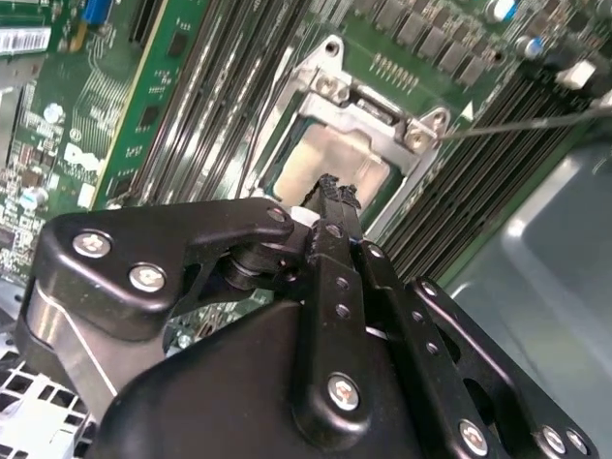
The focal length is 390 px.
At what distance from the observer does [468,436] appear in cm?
6.5

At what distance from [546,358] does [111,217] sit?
15.8 cm

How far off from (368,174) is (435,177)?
0.034 meters

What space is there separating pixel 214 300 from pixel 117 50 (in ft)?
0.388

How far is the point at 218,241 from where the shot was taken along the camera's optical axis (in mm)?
93

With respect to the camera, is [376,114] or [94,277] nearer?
[94,277]

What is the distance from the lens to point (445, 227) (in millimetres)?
194

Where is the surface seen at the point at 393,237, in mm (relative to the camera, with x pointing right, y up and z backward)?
(45, -4, -197)

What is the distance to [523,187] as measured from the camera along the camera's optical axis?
18.5 centimetres

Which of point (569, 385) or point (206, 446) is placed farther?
point (569, 385)

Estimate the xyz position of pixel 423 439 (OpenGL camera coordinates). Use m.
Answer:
(0.021, -0.037, -0.068)

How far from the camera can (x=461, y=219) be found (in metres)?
0.192

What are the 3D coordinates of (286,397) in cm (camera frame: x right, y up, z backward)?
(-0.3, -2.8, -6.4)

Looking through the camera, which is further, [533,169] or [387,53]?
[533,169]

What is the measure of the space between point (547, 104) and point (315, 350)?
6.29 inches

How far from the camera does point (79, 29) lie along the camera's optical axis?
142mm

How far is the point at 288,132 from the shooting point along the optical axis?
0.169 m

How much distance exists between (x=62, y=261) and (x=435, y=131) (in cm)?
15.3

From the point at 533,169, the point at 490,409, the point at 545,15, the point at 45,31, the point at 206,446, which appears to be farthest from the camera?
the point at 533,169

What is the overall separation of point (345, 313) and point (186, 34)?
4.70 inches

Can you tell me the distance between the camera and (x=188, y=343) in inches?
9.11

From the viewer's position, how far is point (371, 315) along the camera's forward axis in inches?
4.11

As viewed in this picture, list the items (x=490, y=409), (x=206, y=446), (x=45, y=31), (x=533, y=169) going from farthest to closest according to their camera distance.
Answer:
(x=533, y=169), (x=45, y=31), (x=490, y=409), (x=206, y=446)
